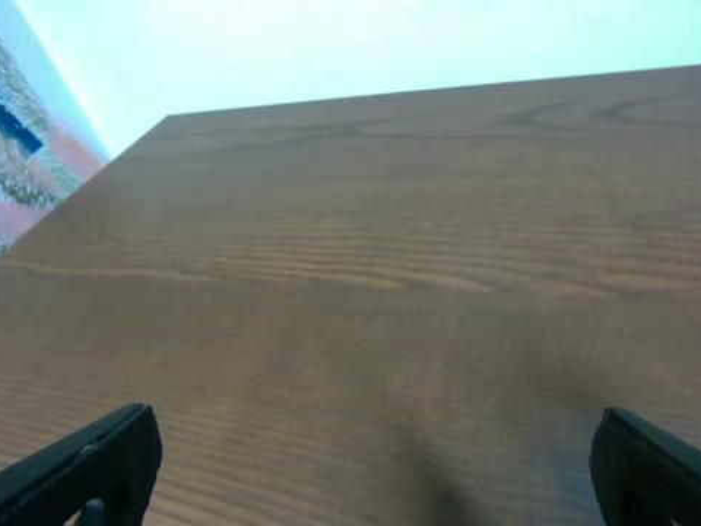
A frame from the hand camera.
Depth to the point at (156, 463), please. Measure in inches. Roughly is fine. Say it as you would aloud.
Four inches.
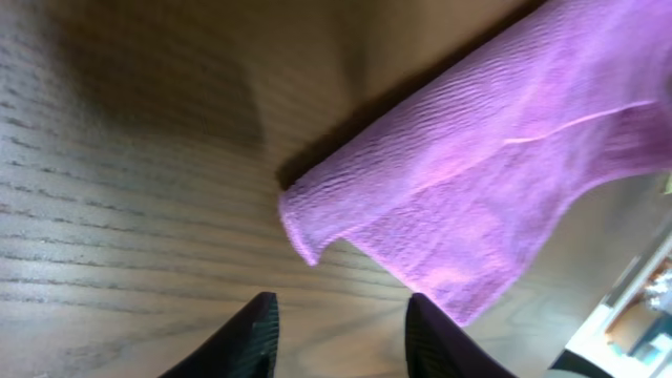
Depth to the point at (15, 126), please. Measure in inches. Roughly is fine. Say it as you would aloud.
Three inches.
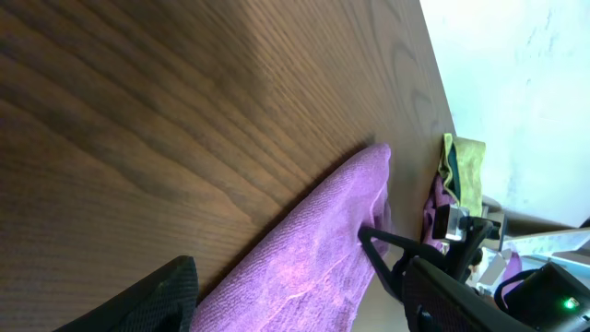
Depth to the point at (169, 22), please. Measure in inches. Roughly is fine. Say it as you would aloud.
Six inches.
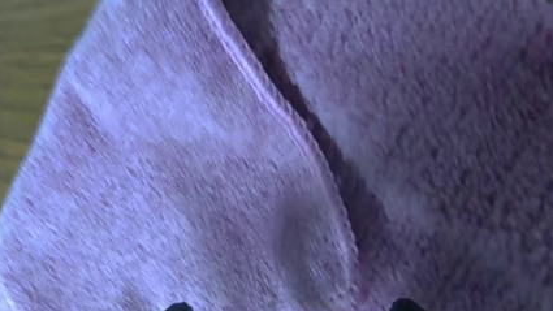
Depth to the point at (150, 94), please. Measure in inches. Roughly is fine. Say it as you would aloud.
Five inches.
